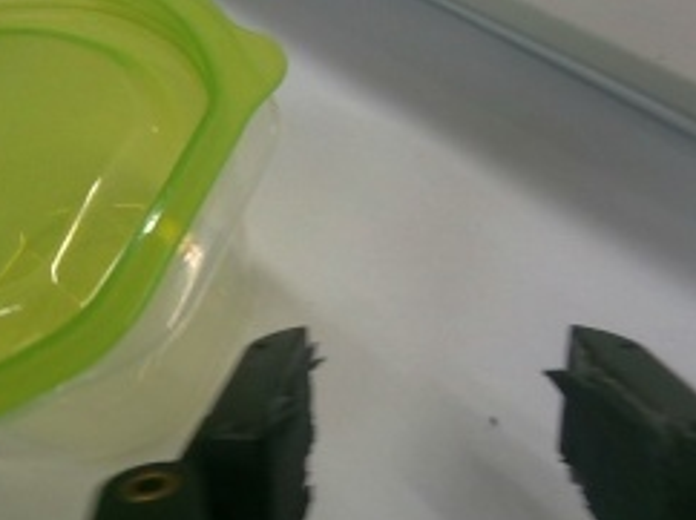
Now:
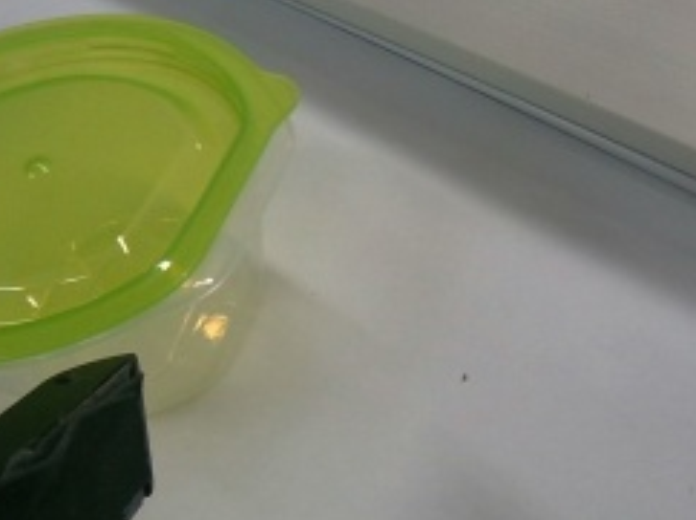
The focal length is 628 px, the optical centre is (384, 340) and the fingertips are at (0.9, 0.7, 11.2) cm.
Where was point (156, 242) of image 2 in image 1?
[110, 247]
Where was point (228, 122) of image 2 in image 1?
[193, 88]
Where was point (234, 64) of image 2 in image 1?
[196, 12]
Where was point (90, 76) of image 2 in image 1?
[8, 30]
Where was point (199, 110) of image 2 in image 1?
[154, 72]
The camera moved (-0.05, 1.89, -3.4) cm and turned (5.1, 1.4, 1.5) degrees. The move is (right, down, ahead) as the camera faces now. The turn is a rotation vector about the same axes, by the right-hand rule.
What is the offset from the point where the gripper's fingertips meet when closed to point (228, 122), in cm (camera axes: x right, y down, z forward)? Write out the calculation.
Same point in image 1: (193, 88)
Lens distortion: small
Without the rotation = (193, 88) rotated by (-5.1, -1.4, -1.5) degrees = (177, 154)
Disparity in x = 177 - 228 = -51 px
Pixels from centre = 177 - 384 = -207 px
Depth = (focal length · move right - pixels from centre · move ahead) / disparity = (628 · (-0.05) - (-207) · (-3.4)) / (-51) = (-31.4 - 703.8) / (-51) = -735.2 / (-51) = 14.4 cm
Right of the camera = (x - centre x) · depth / focal length = (228 - 384) · 14.4 / 628 = -3.6 cm
Down from the camera = (y - centre y) · depth / focal length = (122 - 340) · 14.4 / 628 = -5.0 cm
Offset = (right, down, depth) - fingertips = (-3.6, -5.0, 14.4) - (0.9, 0.7, 11.2) = (-4.5, -5.7, 3.2) cm
Would the fingertips close on that exact spot? no
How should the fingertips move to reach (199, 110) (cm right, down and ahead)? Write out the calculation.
Same point in image 1: (154, 72)
Lens distortion: small
Without the rotation = (154, 72) rotated by (-5.1, -1.4, -1.5) degrees = (138, 140)
Disparity in x = 138 - 199 = -61 px
Pixels from centre = 138 - 384 = -246 px
Depth = (focal length · move right - pixels from centre · move ahead) / disparity = (628 · (-0.05) - (-246) · (-3.4)) / (-61) = (-31.4 - 836.4) / (-61) = -867.8 / (-61) = 14.2 cm
Right of the camera = (x - centre x) · depth / focal length = (199 - 384) · 14.2 / 628 = -4.2 cm
Down from the camera = (y - centre y) · depth / focal length = (110 - 340) · 14.2 / 628 = -5.2 cm
Offset = (right, down, depth) - fingertips = (-4.2, -5.2, 14.2) - (0.9, 0.7, 11.2) = (-5.1, -5.9, 3.0) cm
Would the fingertips close on that exact spot? no
